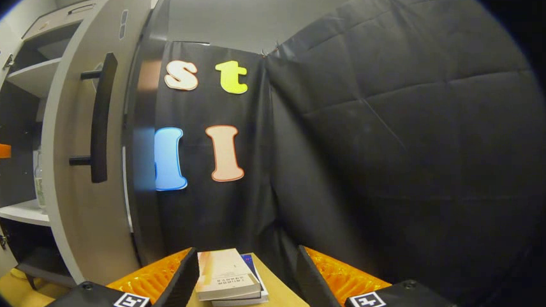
Query: Where along the depth axis is the surface at (316, 99), counting from the camera?
Options: 88.5 centimeters | 51.8 centimeters
Result: 88.5 centimeters
Query: At what distance from the camera does the surface at (174, 153) appear?
Options: 76.8 centimeters | 38.0 centimeters
Result: 76.8 centimeters
Query: For this image, determine the depth of the surface at (407, 129).
Options: 35.5 centimeters | 56.0 centimeters
Result: 56.0 centimeters
Query: If I drew a straight line from the surface at (240, 74) to the surface at (174, 153), how long would it be?
Options: 71.7 centimeters | 44.3 centimeters | 188.0 centimeters | 116.1 centimeters
Result: 71.7 centimeters
Query: Depth reading at the surface at (79, 126)?
Options: 6.7 centimeters | 13.4 centimeters
Result: 13.4 centimeters
Query: In this picture, how far from the camera is the surface at (240, 74)?
Options: 116.2 centimeters | 173.9 centimeters | 260.1 centimeters | 77.7 centimeters
Result: 116.2 centimeters
Query: Calculate the distance from the surface at (407, 129) to the surface at (79, 126).
Options: 77.6 centimeters | 42.8 centimeters | 140.9 centimeters
Result: 77.6 centimeters
